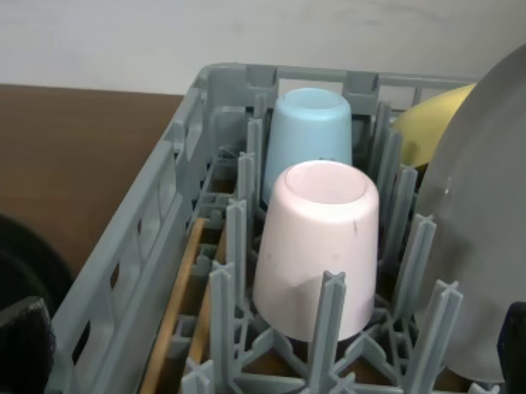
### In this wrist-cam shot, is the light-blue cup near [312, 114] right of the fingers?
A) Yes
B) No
A

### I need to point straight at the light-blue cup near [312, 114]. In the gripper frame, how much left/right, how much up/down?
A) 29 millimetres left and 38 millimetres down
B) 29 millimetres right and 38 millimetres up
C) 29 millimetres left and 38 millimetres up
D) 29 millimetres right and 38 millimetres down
D

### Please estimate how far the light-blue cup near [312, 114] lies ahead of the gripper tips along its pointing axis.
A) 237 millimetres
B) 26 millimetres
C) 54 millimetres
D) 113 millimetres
A

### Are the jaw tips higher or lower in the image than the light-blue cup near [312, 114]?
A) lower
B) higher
A

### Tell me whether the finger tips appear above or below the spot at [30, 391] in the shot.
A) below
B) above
B

